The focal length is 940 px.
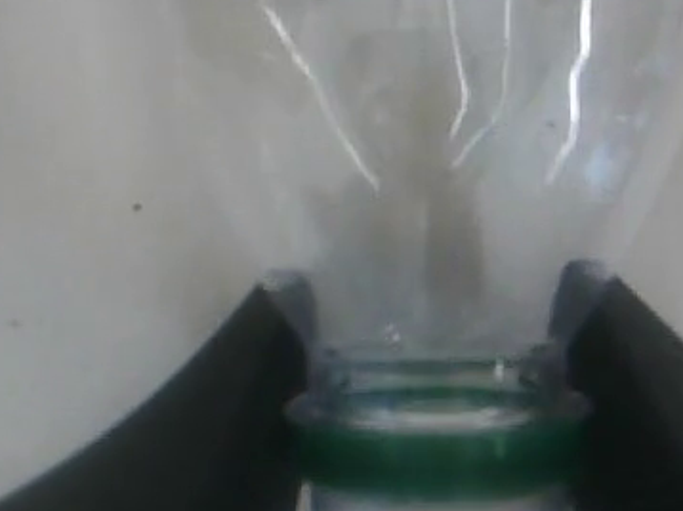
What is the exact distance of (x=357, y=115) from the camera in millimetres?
138

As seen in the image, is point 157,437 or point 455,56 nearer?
point 157,437

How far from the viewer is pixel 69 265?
141mm

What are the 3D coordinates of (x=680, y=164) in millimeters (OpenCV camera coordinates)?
(49, -13, 133)

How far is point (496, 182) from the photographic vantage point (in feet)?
0.448

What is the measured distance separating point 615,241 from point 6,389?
3.57 inches

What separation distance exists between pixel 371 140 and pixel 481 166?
1.7 centimetres

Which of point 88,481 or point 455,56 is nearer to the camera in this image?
point 88,481

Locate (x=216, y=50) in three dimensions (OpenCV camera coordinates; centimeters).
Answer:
(-1.9, -3.0, 14.0)

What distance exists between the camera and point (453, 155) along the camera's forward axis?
13.6 cm

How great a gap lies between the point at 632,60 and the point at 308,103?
0.049 metres

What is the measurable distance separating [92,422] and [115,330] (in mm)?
13

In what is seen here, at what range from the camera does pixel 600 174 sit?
13.6 centimetres

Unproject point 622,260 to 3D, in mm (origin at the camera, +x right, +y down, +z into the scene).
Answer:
(41, 1, 136)

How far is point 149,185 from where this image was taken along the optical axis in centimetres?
14.1

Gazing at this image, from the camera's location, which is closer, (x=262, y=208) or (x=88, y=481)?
(x=88, y=481)

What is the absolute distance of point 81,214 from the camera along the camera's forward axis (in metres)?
0.141

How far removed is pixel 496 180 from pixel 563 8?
0.027 m

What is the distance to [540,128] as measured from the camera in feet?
0.445

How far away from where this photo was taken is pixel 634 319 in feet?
0.352

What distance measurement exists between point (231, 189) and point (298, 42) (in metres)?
0.024
